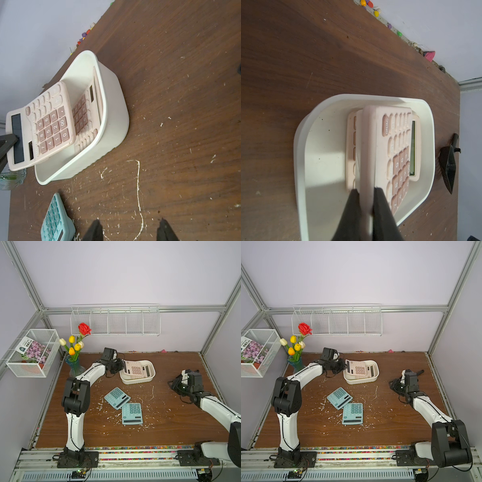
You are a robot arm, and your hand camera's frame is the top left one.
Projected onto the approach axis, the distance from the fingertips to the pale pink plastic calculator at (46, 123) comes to 19.2cm.
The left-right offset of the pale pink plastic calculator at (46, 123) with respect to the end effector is 14.1cm to the left.
